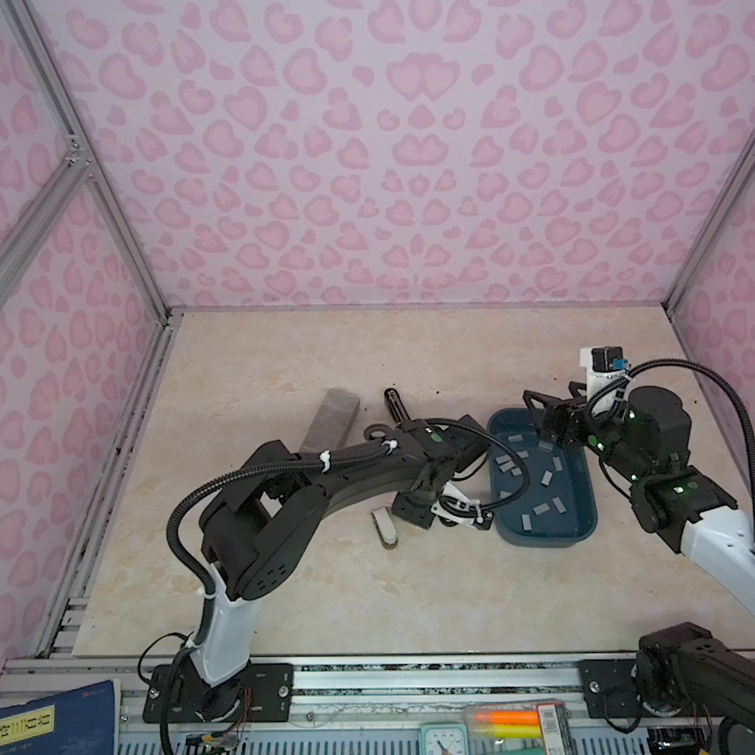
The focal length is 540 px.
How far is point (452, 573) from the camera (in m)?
0.859
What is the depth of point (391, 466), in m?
0.599
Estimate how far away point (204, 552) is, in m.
0.538
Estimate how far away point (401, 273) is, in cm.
120.4
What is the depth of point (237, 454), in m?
1.002
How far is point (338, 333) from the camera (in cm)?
118.5
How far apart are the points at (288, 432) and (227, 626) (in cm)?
48.7
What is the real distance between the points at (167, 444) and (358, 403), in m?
0.367
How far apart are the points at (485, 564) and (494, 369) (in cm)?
41.0
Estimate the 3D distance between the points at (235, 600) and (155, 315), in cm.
88.4
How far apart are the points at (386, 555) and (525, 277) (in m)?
0.684
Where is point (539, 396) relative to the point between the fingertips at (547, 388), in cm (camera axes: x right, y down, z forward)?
-3.0, 0.6, -6.0
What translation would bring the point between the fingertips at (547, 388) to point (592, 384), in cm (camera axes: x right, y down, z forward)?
3.0, -1.2, -10.2
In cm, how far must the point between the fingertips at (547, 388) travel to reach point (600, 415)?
11.5
